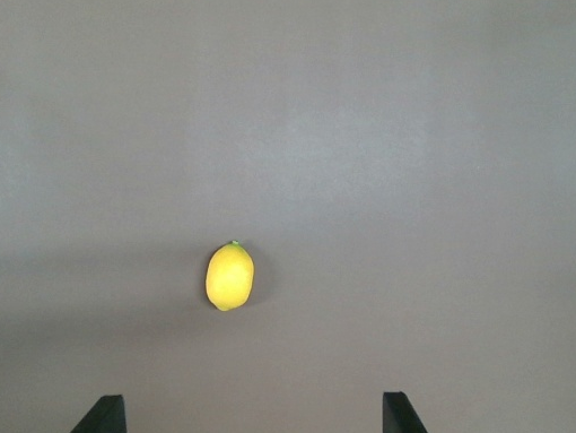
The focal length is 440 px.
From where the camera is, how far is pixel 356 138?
2.001 feet

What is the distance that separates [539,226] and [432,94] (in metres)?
0.25

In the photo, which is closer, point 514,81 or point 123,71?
point 123,71

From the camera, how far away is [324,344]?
62.1 cm

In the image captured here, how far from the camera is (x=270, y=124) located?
60.0 cm

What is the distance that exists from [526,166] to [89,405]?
710 millimetres

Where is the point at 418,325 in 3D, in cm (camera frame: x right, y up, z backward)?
(19.0, -15.8, -63.1)

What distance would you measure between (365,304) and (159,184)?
1.090 feet

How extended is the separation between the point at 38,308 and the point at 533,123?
739 mm

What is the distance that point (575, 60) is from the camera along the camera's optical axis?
62.7 cm

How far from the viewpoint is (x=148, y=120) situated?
587 millimetres

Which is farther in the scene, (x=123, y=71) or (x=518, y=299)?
(x=518, y=299)

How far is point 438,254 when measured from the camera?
2.059 feet

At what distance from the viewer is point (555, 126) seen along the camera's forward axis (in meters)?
0.63

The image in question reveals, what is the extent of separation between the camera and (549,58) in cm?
62.4

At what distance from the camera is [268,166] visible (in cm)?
60.2

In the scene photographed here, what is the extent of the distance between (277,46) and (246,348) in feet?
1.37

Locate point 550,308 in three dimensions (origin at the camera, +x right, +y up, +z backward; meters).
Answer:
(0.392, -0.137, -0.645)

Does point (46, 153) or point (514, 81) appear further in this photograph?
point (514, 81)

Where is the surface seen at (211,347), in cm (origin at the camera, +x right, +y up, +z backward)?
(-10.8, -18.6, -60.9)

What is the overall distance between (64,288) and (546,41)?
0.75 metres
